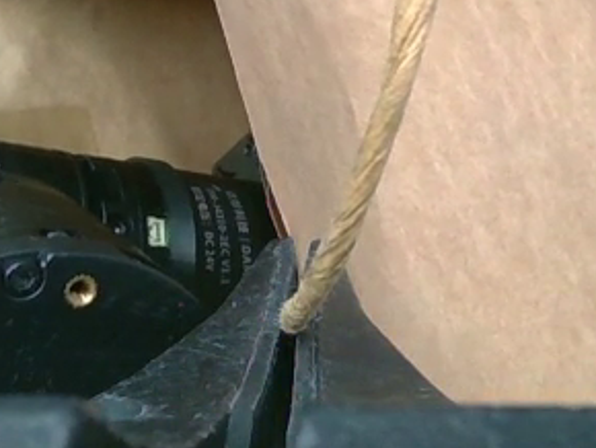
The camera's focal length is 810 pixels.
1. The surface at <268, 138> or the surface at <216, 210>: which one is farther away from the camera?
surface at <216, 210>
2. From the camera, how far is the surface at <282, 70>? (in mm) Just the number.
161
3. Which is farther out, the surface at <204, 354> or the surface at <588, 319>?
surface at <588, 319>
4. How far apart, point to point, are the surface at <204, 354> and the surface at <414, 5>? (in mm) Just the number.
45
